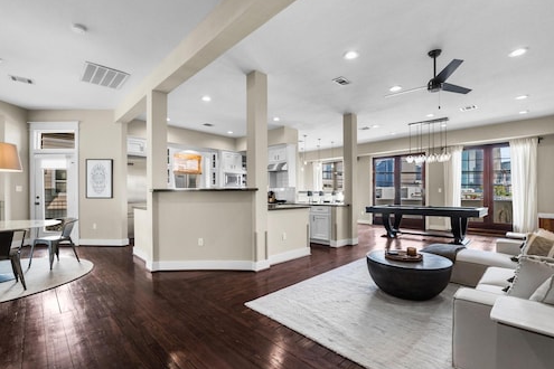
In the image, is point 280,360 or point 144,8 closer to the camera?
point 280,360

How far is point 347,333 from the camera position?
2.22m

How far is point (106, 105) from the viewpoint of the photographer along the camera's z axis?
19.1 ft

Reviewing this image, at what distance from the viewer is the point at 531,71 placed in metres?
3.84

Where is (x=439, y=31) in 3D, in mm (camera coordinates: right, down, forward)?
(1743, -1630, 2928)

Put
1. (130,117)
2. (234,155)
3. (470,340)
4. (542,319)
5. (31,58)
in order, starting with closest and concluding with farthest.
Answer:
(542,319), (470,340), (31,58), (130,117), (234,155)

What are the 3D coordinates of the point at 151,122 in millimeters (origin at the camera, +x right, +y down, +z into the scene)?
(-1871, -925, 4239)

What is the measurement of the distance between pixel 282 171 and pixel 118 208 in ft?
13.2

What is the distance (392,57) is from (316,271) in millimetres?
3053

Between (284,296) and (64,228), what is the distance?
3.55 m

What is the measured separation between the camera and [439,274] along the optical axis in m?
2.62

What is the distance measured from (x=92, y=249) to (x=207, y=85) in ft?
13.0

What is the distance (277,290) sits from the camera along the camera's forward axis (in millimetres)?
3224

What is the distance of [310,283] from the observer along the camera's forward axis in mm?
3418

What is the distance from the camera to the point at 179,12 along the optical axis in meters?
2.83

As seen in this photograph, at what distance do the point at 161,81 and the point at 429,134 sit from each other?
7222 mm

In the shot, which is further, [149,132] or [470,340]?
[149,132]

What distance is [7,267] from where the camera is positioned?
426cm

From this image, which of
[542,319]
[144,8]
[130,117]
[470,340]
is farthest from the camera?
[130,117]

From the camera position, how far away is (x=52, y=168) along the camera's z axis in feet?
19.9

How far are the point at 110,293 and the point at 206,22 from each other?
316 cm

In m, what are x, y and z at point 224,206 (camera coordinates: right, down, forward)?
(-0.77, 0.33, 4.11)

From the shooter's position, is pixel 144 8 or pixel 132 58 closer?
pixel 144 8
